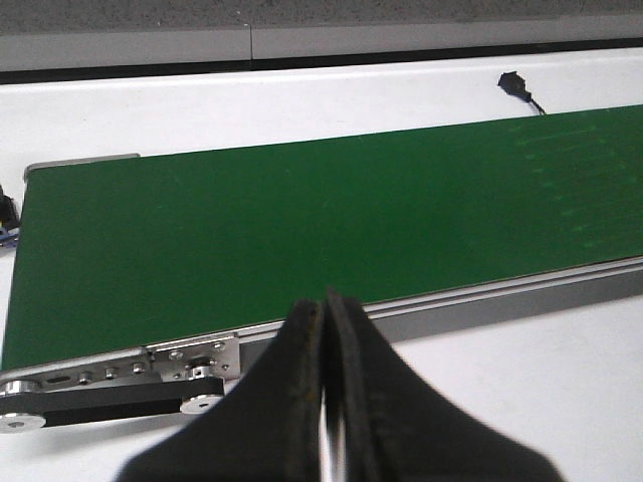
Prompt: Which one is less deep in the scene, the spot at pixel <68, 357> or the spot at pixel <134, 170>?
Response: the spot at pixel <68, 357>

Prompt: Which one is less deep in the scene, the spot at pixel <373, 228> or the spot at pixel <182, 331>?
Response: the spot at pixel <182, 331>

Prompt: Which one is less deep in the scene, the spot at pixel <466, 60> or the spot at pixel <456, 208>?
Response: the spot at pixel <456, 208>

Prompt: How far would I have to move to get from the spot at pixel <182, 331> to the spot at pixel <456, 208> in a straight line?
Response: 20.9 cm

Prompt: Estimate the distance from the camera to the spot at pixel <25, 95>.
Response: 49.6 cm

